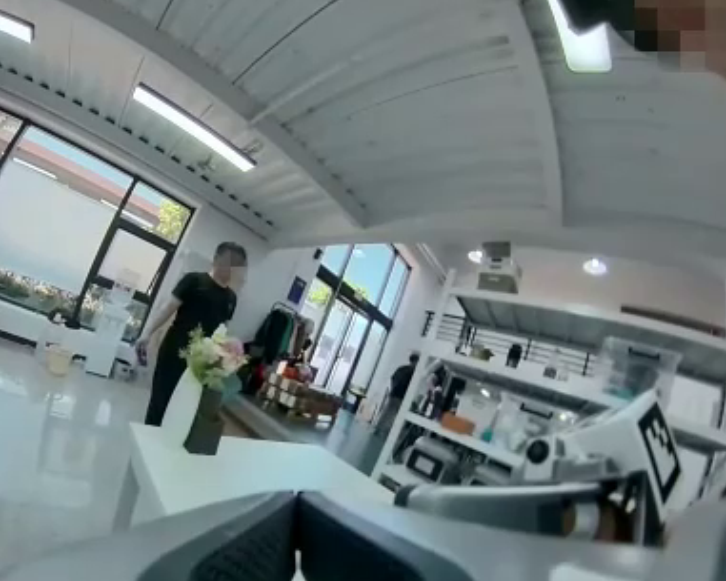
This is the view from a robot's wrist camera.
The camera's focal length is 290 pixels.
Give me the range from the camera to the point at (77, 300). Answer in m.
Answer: 2.48 m
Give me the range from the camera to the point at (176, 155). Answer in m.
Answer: 3.06 m
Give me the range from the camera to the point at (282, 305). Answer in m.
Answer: 4.69 m
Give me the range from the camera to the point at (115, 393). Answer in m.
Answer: 2.09 m
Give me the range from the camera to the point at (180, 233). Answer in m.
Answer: 3.60 m
